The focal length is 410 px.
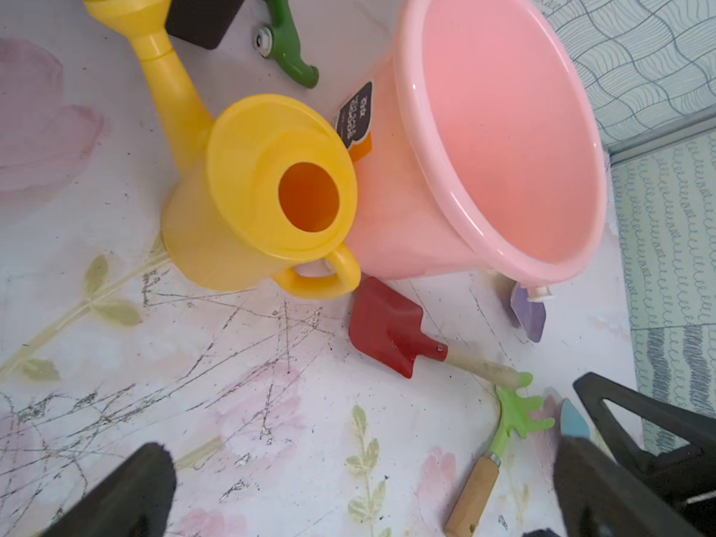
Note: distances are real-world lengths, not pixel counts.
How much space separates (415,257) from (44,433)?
9.84 inches

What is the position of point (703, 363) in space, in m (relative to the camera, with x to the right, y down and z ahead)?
(0.567, 0.142, 0.671)

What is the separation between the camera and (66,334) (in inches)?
10.23

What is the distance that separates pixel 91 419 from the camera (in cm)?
26.2

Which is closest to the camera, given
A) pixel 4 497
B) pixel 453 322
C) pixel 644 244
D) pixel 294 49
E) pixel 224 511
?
pixel 4 497

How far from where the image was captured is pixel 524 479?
48.2cm

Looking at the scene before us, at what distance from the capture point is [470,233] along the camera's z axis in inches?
8.66

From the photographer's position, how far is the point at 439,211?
0.235m

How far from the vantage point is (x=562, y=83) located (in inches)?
12.86

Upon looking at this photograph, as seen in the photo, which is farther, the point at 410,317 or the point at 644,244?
the point at 644,244

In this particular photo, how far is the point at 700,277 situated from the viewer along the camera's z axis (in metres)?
0.694

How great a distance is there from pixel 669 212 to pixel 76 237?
3.000ft

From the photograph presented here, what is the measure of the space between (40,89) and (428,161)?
0.264 meters

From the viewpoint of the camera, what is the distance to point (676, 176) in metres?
0.752

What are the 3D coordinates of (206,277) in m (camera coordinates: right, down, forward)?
(-0.107, 0.005, 0.291)

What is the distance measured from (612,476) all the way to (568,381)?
1.813 feet

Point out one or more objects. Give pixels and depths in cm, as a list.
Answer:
- red spade (387, 334): 39.5 cm
- green rake (514, 419): 47.9 cm

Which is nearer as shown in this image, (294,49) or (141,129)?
(141,129)
